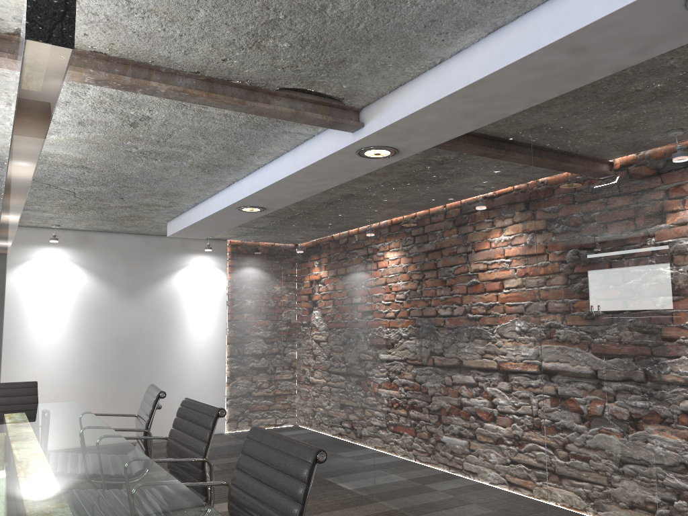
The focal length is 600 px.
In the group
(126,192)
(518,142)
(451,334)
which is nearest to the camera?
(518,142)

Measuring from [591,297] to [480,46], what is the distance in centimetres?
126

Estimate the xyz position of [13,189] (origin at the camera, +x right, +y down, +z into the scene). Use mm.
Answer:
(-1097, -226, 1976)

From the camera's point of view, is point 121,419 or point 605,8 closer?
point 605,8

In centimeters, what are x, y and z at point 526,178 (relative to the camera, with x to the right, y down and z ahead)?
(93, -40, 303)

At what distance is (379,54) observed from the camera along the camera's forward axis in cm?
217

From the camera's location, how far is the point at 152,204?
480 centimetres

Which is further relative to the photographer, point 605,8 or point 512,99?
point 512,99

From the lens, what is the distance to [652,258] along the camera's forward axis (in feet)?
7.99

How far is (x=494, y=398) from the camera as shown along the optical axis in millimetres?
3141

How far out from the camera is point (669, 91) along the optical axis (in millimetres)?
2407

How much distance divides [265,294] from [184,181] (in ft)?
6.48

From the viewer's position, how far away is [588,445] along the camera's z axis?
2647mm

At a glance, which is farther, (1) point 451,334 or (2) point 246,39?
(1) point 451,334

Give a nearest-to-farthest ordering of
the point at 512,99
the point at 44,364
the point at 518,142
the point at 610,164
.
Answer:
the point at 512,99, the point at 610,164, the point at 518,142, the point at 44,364

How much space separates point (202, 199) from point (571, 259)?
9.48 feet

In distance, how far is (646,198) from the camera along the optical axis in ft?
8.11

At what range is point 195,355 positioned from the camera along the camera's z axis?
21.3 ft

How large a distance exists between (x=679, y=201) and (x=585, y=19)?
1016mm

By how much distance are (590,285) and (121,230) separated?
4.82 metres

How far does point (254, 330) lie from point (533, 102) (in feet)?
13.9

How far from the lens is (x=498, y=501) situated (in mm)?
3086

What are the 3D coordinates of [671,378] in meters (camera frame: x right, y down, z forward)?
(1.29, 0.47, 2.34)
